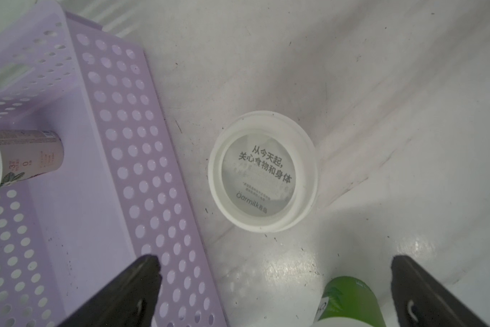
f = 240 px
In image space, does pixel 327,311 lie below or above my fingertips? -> Below.
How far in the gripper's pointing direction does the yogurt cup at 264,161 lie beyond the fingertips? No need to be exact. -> 7 cm.
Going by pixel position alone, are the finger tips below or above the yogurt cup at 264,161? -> Below.
